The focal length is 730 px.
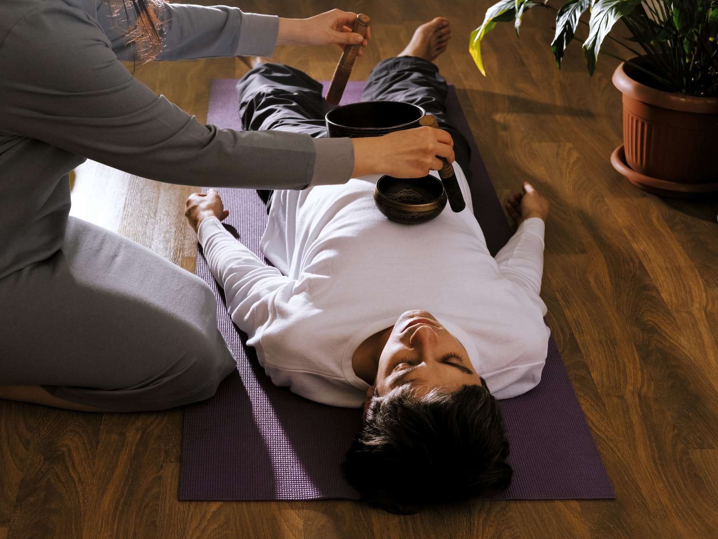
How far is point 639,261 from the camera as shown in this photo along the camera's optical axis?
6.22 feet

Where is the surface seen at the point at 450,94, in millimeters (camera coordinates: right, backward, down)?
(341, -2705, -654)

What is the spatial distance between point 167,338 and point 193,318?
0.08 metres

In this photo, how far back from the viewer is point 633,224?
2046 mm

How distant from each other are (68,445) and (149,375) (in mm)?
207

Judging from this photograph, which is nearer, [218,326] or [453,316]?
[453,316]

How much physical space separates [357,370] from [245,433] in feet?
0.82

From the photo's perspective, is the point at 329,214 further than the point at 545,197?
No

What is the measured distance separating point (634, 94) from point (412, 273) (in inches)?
41.0

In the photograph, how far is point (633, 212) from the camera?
2.10m

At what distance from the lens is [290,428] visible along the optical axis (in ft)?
4.62

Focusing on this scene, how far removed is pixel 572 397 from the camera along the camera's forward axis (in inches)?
58.4

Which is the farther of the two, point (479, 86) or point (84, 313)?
point (479, 86)

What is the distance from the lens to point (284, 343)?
1369 millimetres

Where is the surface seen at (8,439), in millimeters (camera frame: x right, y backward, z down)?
(-664, -1390, 322)

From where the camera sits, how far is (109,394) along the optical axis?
4.54ft

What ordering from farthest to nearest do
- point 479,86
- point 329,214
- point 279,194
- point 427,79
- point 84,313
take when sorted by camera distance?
point 479,86 > point 427,79 > point 279,194 > point 329,214 > point 84,313

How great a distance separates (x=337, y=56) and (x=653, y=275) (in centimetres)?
170

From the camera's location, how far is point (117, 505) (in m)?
1.27

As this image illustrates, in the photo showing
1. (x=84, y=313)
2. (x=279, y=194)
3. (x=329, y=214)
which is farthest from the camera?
(x=279, y=194)

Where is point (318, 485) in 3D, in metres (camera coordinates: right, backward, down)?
(-0.07, -1.30, 0.39)

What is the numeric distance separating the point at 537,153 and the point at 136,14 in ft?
4.94

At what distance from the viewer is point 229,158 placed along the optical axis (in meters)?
1.17
